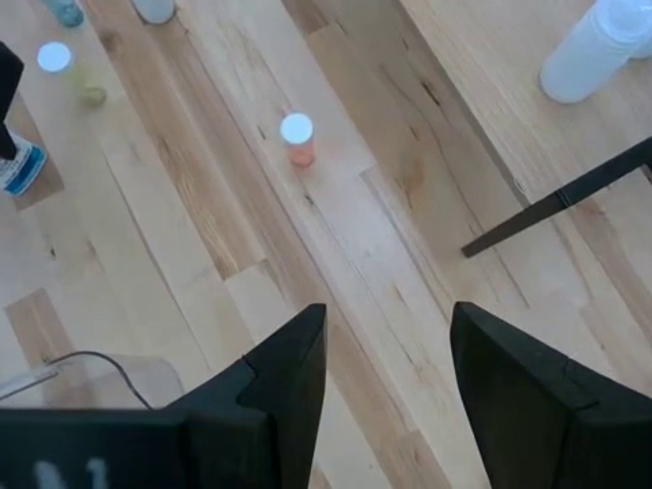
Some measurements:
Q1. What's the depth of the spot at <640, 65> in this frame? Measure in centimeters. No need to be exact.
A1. 27 cm

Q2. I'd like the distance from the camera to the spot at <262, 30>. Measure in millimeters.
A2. 439 mm

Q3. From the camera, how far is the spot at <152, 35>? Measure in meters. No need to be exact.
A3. 0.44 m

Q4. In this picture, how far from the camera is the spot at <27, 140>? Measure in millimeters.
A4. 423 mm

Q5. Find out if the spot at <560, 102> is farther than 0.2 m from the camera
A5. yes

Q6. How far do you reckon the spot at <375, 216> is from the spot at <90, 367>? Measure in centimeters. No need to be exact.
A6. 28 cm

